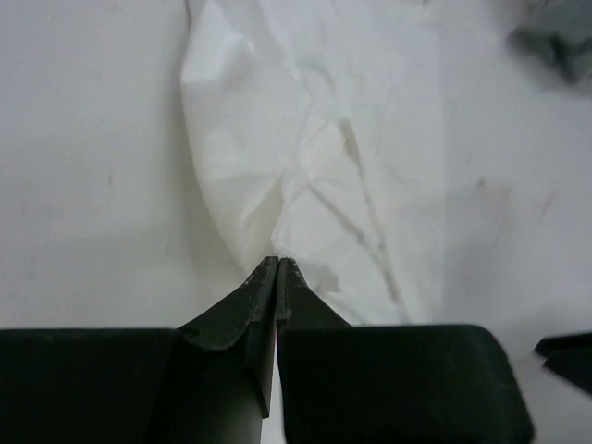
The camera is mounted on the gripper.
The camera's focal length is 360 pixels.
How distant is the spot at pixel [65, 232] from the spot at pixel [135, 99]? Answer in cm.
~11.6 centimeters
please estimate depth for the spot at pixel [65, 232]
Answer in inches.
The camera is 9.4 inches from the spot at pixel [65, 232].
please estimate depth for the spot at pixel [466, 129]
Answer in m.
Approximately 0.384 meters.
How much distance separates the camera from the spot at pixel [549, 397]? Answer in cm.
The camera is 31.5 centimeters from the spot at pixel [549, 397].
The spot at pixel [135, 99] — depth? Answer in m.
About 0.282 meters.
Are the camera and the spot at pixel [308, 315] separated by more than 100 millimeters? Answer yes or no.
no
